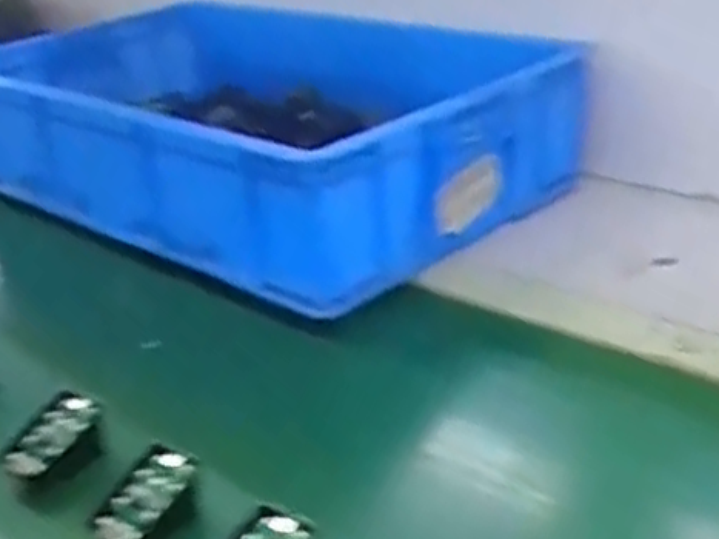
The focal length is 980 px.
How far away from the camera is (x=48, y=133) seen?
1.032 m

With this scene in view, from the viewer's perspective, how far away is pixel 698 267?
83.2 centimetres

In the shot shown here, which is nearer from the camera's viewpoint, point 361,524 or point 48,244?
point 361,524

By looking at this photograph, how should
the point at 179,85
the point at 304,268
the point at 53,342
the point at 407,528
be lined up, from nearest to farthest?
the point at 304,268
the point at 407,528
the point at 53,342
the point at 179,85

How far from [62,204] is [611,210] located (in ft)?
1.896

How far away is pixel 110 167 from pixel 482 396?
434 mm

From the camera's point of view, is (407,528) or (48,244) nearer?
(407,528)

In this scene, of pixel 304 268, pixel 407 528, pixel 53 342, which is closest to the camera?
pixel 304 268

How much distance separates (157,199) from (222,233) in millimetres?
78

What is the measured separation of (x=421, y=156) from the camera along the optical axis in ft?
2.779

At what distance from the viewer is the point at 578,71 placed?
100.0 cm

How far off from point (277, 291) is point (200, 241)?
111 millimetres

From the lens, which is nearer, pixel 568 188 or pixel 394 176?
pixel 394 176

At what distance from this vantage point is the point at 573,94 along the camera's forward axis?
991 mm

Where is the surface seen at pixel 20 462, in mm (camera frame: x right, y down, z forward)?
(-221, 126, 637)

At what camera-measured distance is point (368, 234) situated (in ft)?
2.629

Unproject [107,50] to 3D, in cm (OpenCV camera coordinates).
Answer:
(-33.7, -29.3, 130.7)

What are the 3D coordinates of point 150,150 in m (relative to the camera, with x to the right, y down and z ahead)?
(-0.186, -0.106, 0.871)

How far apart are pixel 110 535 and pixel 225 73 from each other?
94.1 cm

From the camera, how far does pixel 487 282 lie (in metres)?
0.830

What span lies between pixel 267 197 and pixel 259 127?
438 mm

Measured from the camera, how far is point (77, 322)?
1027mm

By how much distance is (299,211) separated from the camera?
2.614 feet
